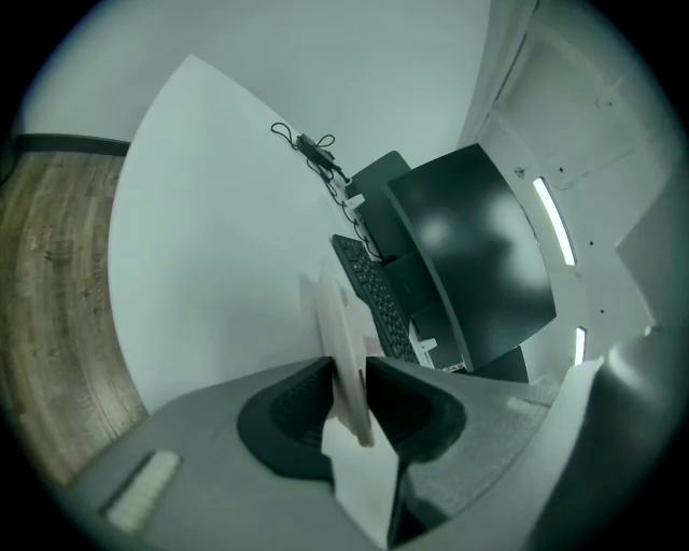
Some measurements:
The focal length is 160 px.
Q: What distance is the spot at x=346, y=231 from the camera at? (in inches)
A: 13.5 in
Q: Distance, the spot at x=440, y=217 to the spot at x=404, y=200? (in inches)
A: 3.7 in
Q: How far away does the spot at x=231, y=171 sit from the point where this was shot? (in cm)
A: 11.7 cm
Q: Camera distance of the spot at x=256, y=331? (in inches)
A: 3.3 in
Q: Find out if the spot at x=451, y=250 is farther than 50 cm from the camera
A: no
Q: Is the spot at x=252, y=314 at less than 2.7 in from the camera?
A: no
